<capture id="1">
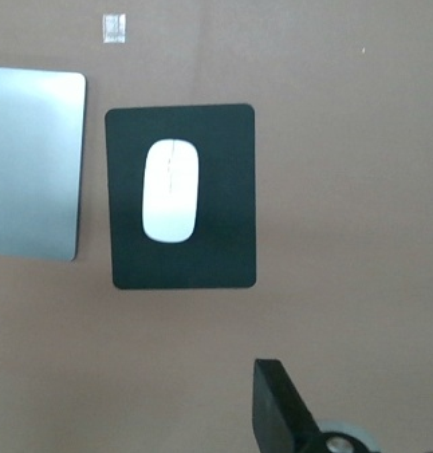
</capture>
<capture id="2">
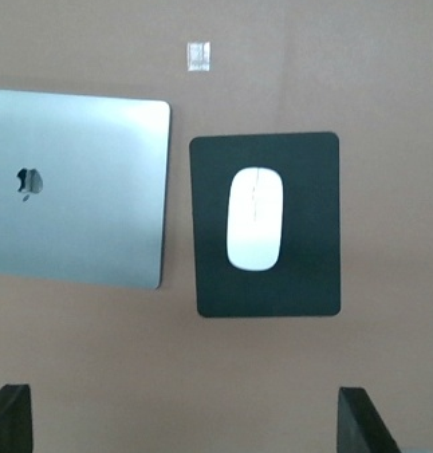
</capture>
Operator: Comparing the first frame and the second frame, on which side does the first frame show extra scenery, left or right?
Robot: Right.
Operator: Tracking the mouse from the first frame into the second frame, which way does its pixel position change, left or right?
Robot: Right.
